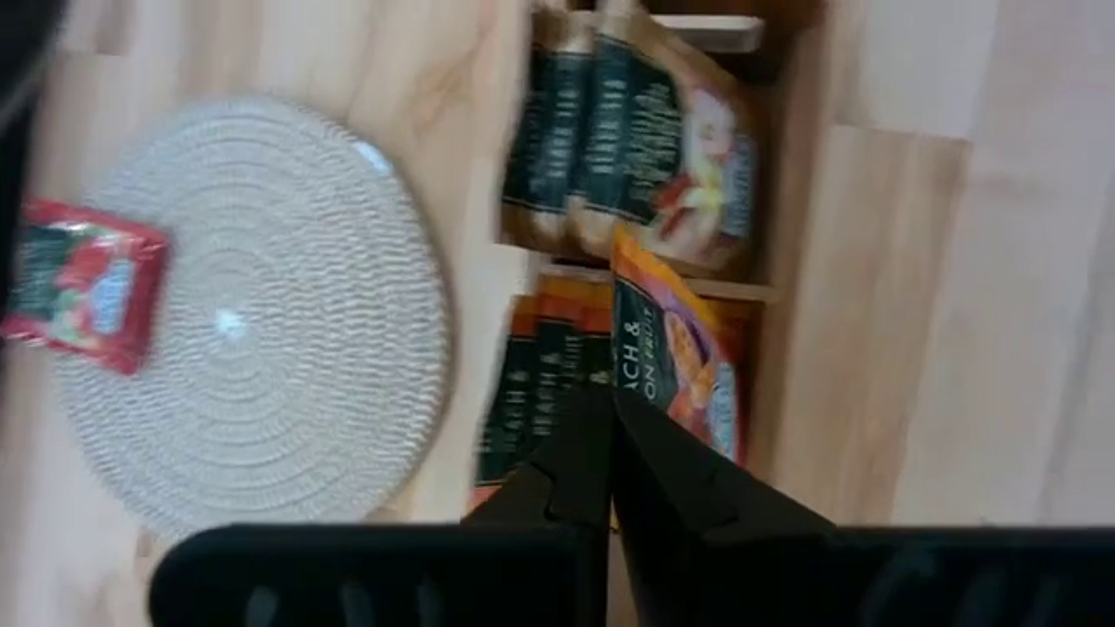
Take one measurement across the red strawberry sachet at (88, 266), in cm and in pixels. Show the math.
True size: about 6.2 cm
Endpoints: (72, 350), (99, 214)
Apparent size = sqrt((99 - 72)^2 + (350 - 214)^2) = 139 px
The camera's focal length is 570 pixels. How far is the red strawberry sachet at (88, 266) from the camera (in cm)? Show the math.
Depth = focal length * true size / apparent size = 570 * 6.2 / 139 = 25.4 cm
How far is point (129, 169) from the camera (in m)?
0.250
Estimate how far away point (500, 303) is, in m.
0.222
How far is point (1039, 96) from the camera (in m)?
0.184
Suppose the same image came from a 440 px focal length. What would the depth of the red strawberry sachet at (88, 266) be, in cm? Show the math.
Depth = focal length * true size / apparent size = 440 * 6.2 / 139 = 19.6 cm
